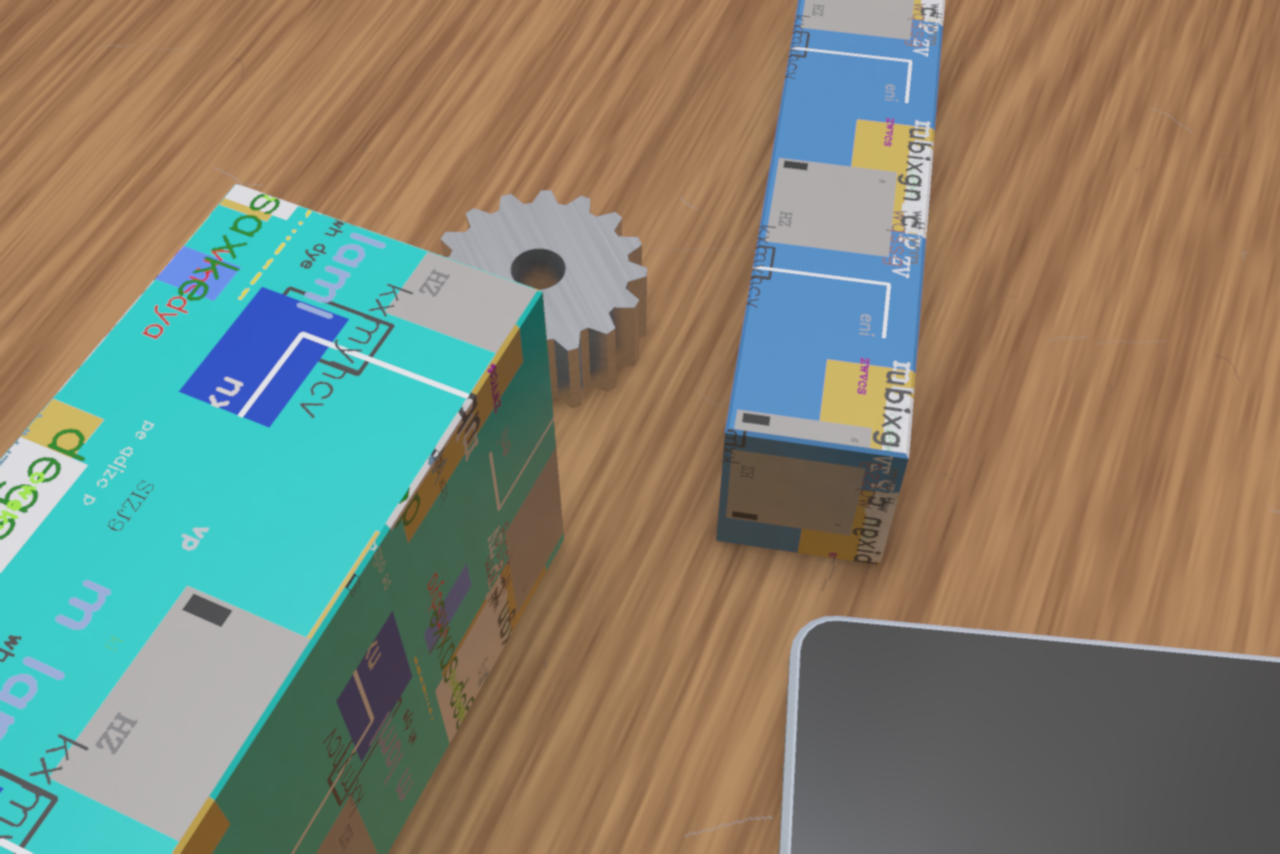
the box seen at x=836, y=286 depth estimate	33 cm
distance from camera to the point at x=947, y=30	45 cm
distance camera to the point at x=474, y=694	32 cm
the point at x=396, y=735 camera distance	28 cm
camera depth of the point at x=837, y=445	30 cm
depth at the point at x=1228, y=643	33 cm
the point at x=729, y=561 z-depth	34 cm
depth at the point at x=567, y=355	35 cm
